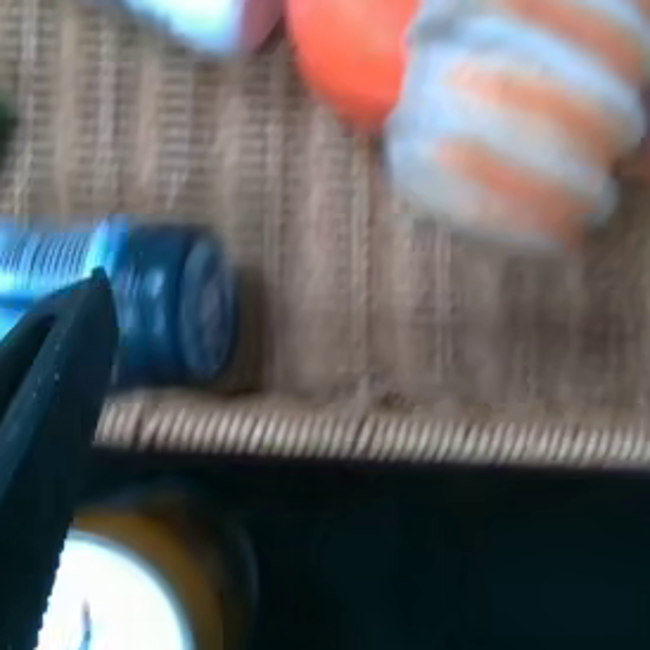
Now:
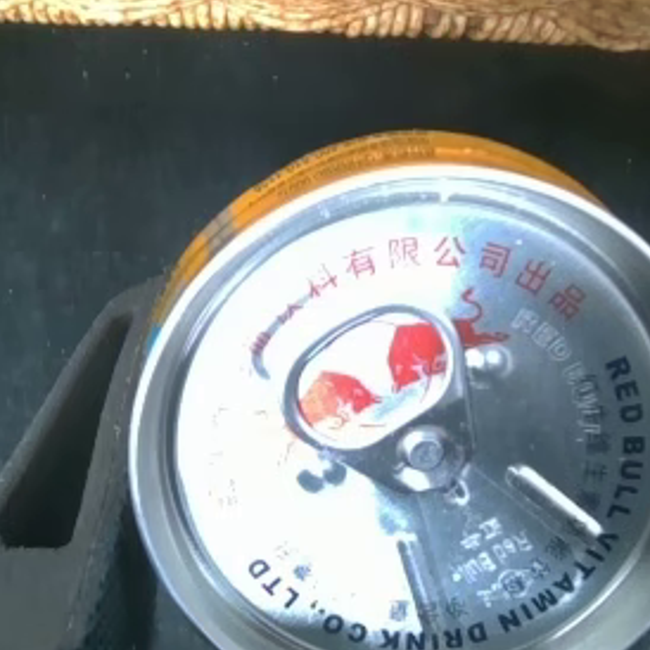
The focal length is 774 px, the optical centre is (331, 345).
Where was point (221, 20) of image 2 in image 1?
hidden
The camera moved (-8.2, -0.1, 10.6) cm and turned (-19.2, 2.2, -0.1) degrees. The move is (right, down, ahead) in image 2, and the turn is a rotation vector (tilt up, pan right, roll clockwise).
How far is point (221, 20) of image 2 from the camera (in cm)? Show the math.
Match in image 1: hidden, so can't triangulate
Depth ≈ 13.9 cm
